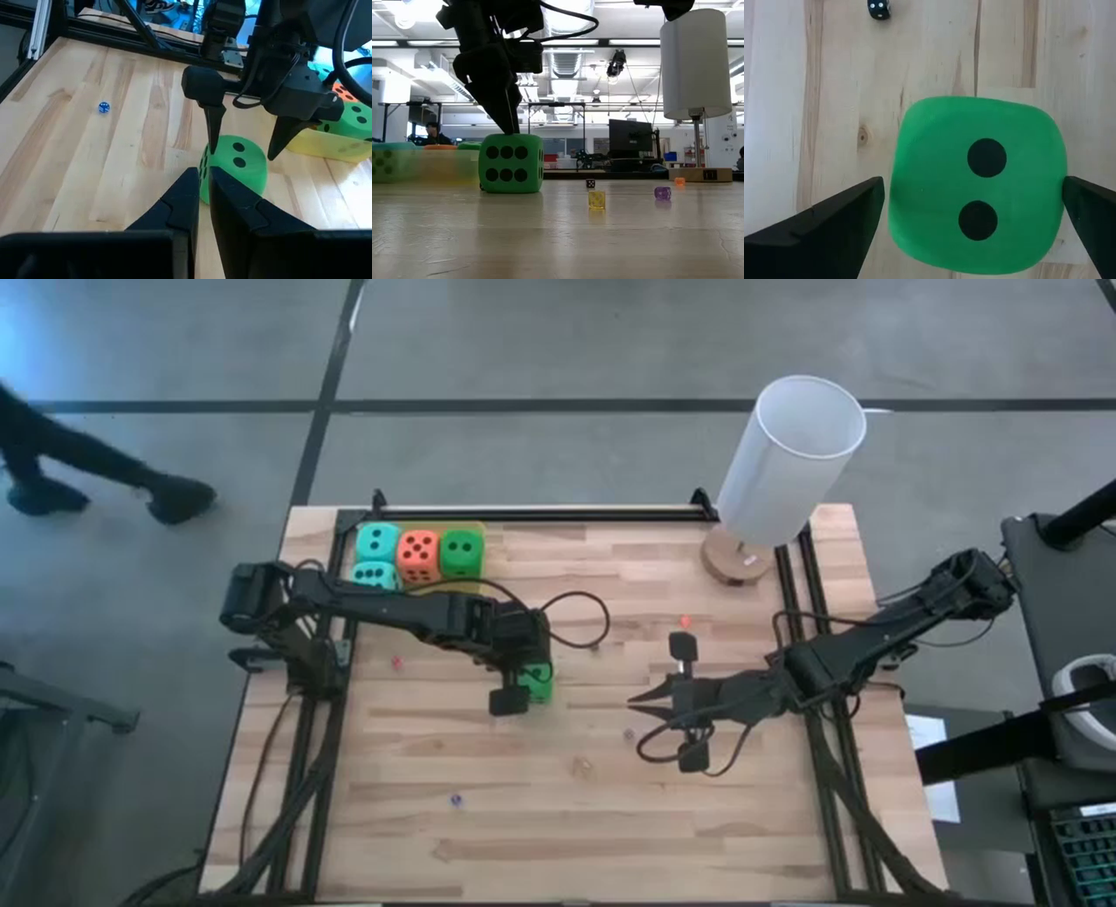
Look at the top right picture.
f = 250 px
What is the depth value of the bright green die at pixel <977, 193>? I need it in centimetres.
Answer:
10.6 cm, roughly.
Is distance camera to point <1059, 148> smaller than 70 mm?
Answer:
no
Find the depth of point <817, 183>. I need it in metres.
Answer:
About 0.195 m.
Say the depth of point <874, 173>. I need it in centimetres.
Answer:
I'd estimate 19.1 cm.
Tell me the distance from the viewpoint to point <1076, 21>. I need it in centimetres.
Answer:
Close to 18.0 cm.
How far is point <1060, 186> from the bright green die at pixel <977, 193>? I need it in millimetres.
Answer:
They're about 36 mm apart.
